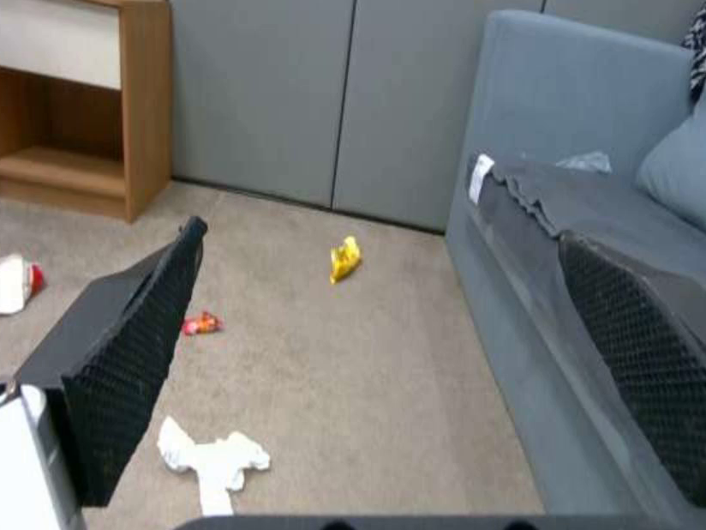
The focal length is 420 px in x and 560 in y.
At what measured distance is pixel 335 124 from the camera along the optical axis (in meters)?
1.37

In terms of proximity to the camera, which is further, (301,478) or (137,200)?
(137,200)

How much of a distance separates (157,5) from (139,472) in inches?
38.34

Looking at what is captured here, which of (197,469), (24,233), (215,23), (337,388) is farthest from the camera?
(215,23)

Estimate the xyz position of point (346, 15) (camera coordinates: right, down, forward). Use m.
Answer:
(-0.020, -0.573, 1.263)

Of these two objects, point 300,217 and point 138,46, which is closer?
point 138,46

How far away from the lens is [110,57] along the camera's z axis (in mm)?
996

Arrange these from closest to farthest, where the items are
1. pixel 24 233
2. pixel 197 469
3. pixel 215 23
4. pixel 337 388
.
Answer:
1. pixel 197 469
2. pixel 337 388
3. pixel 24 233
4. pixel 215 23

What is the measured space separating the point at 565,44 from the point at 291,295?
2.903 ft

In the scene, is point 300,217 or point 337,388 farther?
point 300,217

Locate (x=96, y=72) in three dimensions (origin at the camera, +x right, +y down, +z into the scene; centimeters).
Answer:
(-63.0, -35.4, 100.5)

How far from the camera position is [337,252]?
1.10 m

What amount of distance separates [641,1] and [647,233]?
2.711 ft

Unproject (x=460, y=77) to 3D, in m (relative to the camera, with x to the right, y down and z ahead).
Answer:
(0.341, -0.446, 1.314)

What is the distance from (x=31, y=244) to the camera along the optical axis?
0.97m

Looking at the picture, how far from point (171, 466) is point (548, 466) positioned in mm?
573

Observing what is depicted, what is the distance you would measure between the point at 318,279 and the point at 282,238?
200 millimetres

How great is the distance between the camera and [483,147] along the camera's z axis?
1192 mm

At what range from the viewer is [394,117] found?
1.36 m

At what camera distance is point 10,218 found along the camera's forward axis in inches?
40.97

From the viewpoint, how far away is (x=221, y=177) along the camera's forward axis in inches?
56.21

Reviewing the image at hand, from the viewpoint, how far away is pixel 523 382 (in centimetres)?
76.8

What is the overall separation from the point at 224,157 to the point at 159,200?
0.24 meters
